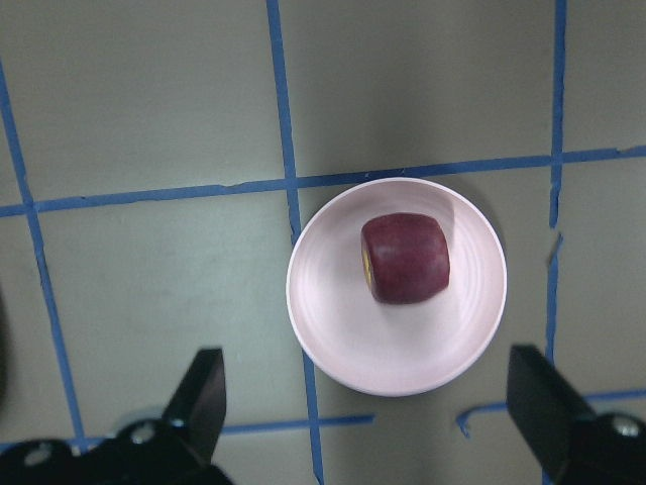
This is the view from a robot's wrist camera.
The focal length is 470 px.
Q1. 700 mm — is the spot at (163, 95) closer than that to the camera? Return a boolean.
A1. True

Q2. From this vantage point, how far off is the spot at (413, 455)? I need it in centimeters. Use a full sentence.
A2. From where the picture was taken, the spot at (413, 455) is about 50.2 cm away.

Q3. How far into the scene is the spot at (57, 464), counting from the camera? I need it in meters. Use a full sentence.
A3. Along the camera's viewing axis, the spot at (57, 464) is 0.090 m out.

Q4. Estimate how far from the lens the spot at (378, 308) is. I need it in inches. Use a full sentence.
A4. From where the picture was taken, the spot at (378, 308) is about 17.9 in away.

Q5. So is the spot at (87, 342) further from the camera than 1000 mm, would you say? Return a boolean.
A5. False

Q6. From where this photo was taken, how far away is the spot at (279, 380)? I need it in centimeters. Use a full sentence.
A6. The range from the camera to the spot at (279, 380) is 47.9 cm.

